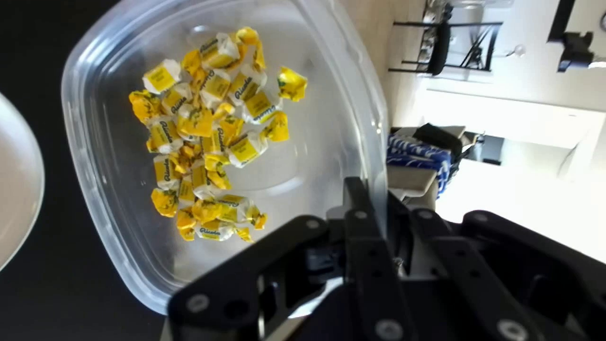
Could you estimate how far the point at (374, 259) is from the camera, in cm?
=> Approx. 9.7 cm.
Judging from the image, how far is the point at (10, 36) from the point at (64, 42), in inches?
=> Approx. 1.4 in.
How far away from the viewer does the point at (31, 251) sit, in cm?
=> Approx. 28.4 cm.
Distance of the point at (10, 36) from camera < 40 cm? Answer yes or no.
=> Yes.
